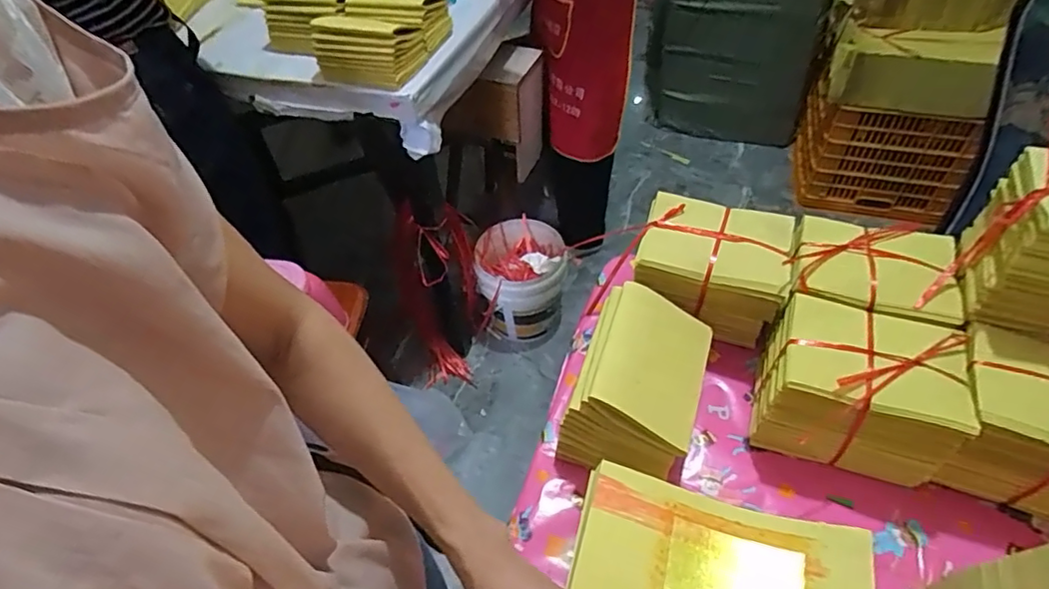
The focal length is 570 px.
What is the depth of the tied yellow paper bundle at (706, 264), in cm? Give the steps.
Endpoints: (635, 256), (788, 284)
Real size ≈ 19.0 cm
Size in the image = √((788 - 635)² + (284 - 256)²) = 156 px
Depth = focal length · real size / size in the image = 570 · 19.0 / 156 = 69.4 cm
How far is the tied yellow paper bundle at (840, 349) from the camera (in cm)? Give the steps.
Endpoints: (759, 374), (980, 427)
Real size ≈ 24.0 cm
Size in the image = √((980 - 759)² + (427 - 374)²) = 227 px
Depth = focal length · real size / size in the image = 570 · 24.0 / 227 = 60.3 cm
